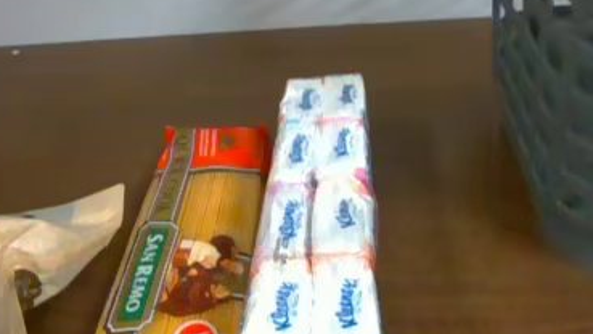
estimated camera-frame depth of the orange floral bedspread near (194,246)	no orange floral bedspread in this image
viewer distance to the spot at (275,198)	26.4 cm
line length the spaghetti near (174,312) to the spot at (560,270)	21.4 cm
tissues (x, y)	(304,297)
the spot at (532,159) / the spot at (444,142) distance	9.5 cm
